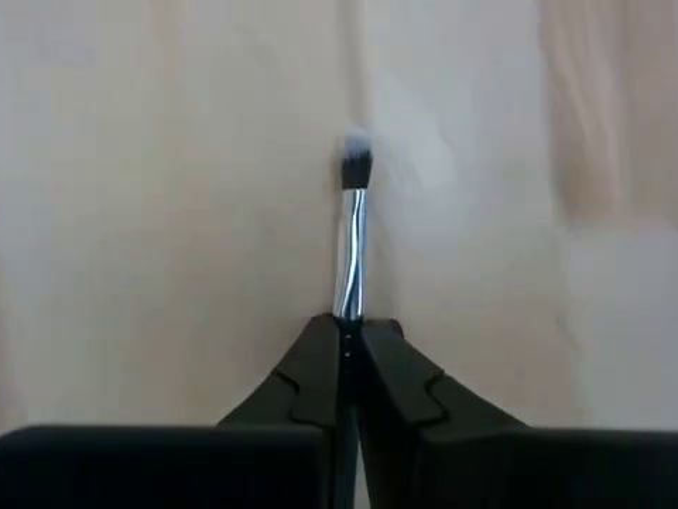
- What's the distance to pixel (78, 54) from the camera position (cm)?
- 9.9 centimetres
- What's the distance to pixel (603, 88) from the camera position (cm)?
- 11.3 centimetres
- What's the distance to pixel (653, 102) from the camera position (cm)?
- 11.4 centimetres
